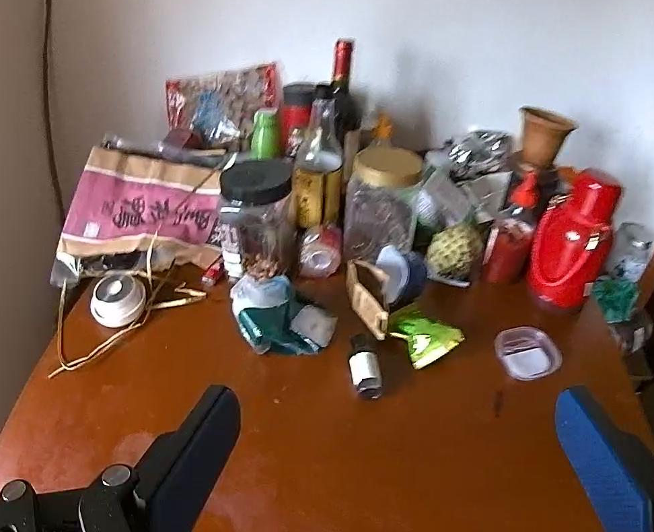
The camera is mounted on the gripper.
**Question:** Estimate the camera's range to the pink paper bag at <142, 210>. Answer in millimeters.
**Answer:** about 580mm

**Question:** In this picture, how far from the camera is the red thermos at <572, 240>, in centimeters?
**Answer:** about 45.5cm

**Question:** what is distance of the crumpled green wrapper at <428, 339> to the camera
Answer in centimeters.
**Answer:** about 44.8cm

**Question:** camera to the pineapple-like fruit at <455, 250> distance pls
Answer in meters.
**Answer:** about 0.546m

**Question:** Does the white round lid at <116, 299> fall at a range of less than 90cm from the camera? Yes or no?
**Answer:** yes

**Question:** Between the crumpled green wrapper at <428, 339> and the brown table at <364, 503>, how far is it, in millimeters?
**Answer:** about 197mm

